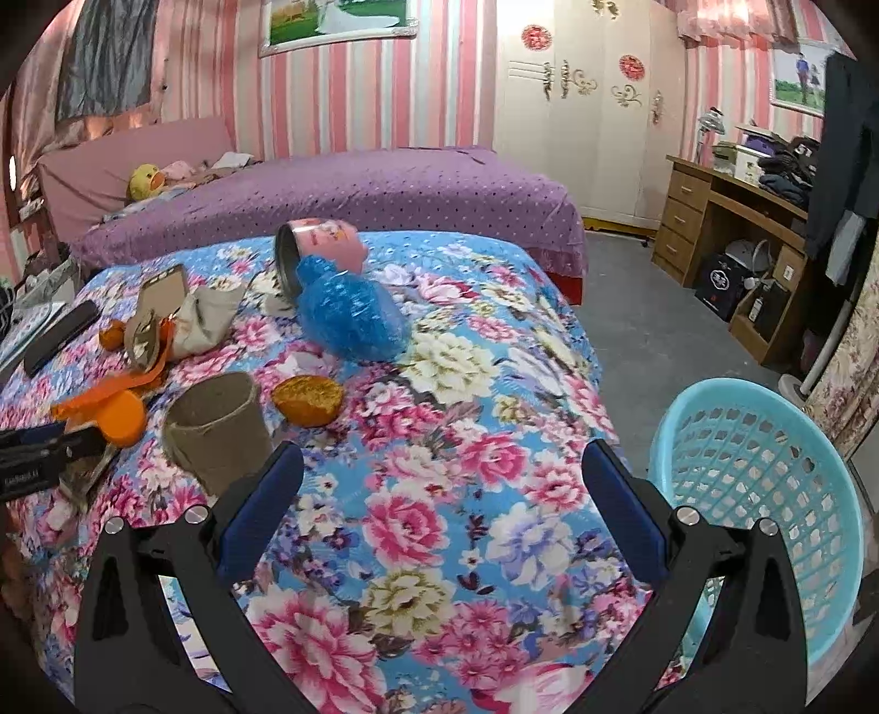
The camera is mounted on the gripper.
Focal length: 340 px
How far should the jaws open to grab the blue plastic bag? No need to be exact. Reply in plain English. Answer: Maybe 2in.
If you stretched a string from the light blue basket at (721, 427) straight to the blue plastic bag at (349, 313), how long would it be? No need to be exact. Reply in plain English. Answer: Around 13in, point to point.
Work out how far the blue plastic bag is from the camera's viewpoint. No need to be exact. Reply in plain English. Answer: Estimated at 8in.
